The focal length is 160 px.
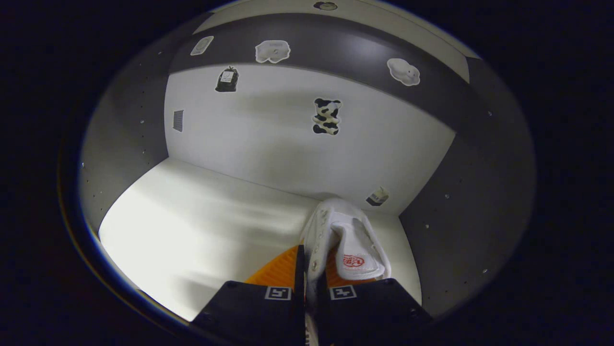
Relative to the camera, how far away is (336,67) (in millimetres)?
134

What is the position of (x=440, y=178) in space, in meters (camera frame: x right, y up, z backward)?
(0.212, -0.002, -0.179)

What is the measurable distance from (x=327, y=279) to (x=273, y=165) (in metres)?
0.18

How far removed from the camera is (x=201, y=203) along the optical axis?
0.18 meters

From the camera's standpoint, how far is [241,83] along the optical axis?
0.15 m

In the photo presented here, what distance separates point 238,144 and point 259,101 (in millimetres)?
77

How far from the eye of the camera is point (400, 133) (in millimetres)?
172

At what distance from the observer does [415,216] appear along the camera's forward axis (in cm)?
21.6

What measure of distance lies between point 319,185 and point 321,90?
0.498 feet

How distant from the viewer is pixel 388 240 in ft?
0.67

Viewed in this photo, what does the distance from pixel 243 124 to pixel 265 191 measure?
12.1 cm

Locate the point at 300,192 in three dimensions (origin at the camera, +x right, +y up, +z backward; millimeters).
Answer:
(-13, -30, -245)

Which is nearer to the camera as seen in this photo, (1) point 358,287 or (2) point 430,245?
(1) point 358,287

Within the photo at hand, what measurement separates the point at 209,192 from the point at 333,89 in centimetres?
23.4

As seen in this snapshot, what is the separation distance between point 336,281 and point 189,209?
0.20m

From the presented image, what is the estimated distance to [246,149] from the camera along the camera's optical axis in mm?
206

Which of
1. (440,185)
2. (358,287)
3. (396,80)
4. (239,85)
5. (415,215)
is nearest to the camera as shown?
(358,287)

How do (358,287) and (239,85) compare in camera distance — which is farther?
(239,85)

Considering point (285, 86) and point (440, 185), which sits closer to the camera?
point (285, 86)

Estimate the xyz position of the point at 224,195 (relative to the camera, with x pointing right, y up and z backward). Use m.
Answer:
(-0.124, -0.032, -0.204)

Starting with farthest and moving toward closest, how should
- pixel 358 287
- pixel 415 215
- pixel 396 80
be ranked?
1. pixel 415 215
2. pixel 396 80
3. pixel 358 287

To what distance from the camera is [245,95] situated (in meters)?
0.16

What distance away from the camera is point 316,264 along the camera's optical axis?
0.316 ft
